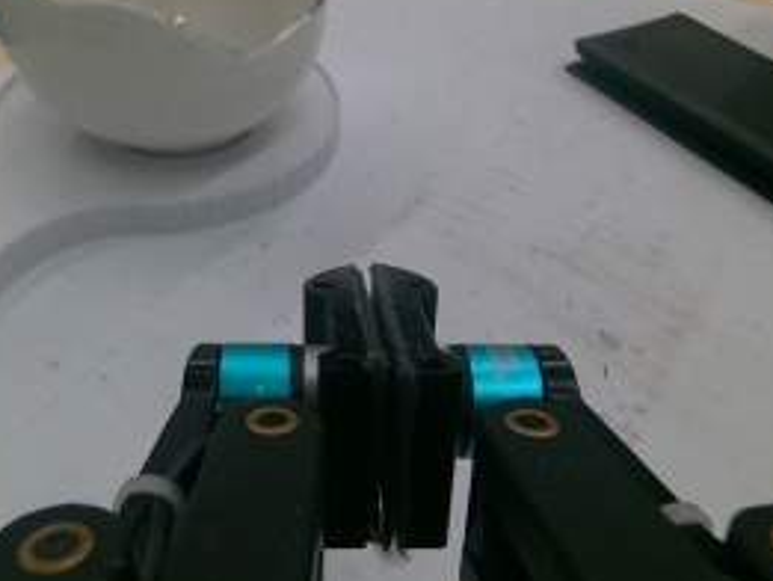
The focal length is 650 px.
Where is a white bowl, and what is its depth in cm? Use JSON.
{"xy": [161, 45], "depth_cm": 21.9}
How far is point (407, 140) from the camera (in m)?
0.32
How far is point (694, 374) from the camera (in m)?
0.23
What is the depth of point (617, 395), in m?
0.22
